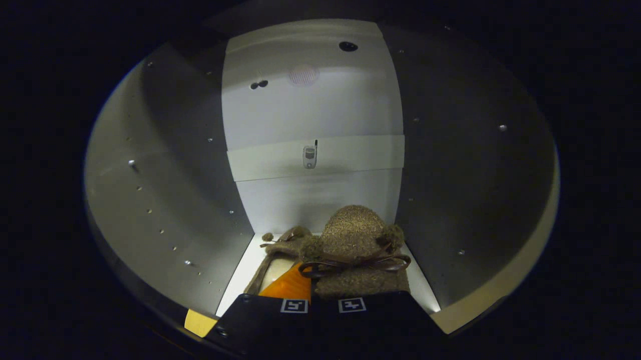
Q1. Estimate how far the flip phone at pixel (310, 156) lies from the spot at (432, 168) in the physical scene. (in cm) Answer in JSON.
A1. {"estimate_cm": 20.3}

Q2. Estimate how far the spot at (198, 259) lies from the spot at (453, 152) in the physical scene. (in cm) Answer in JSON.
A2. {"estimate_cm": 36.9}

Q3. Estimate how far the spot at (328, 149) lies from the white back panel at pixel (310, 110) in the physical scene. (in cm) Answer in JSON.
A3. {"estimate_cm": 8.6}

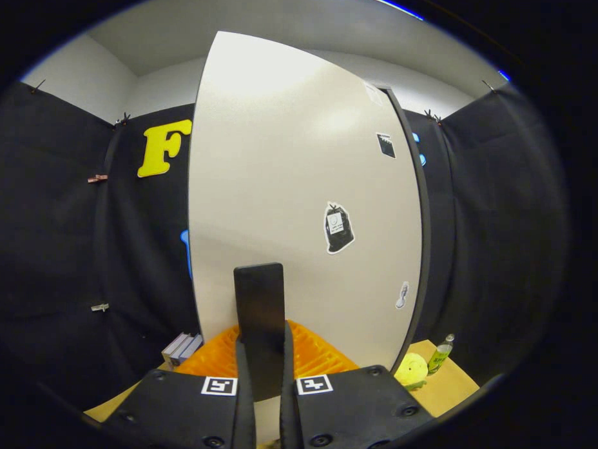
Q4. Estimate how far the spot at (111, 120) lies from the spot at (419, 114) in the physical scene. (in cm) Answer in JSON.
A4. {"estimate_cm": 181.8}

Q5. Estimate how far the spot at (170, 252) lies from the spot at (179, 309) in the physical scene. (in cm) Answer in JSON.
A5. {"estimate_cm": 27.2}

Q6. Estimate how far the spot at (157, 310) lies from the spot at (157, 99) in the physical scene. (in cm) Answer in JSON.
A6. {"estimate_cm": 123.5}

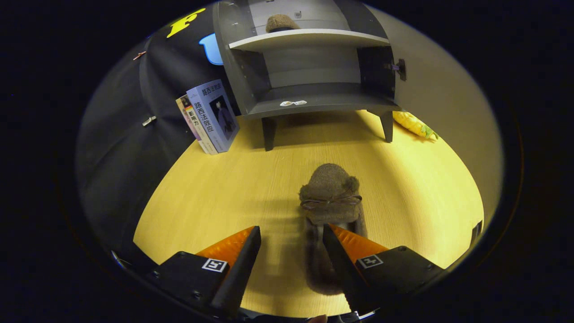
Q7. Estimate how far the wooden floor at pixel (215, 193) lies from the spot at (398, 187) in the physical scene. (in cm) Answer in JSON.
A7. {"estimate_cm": 37.8}

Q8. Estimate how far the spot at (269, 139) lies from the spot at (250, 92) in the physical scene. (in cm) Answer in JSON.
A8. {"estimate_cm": 14.1}

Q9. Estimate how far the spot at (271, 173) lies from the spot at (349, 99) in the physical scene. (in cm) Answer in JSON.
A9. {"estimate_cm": 24.3}

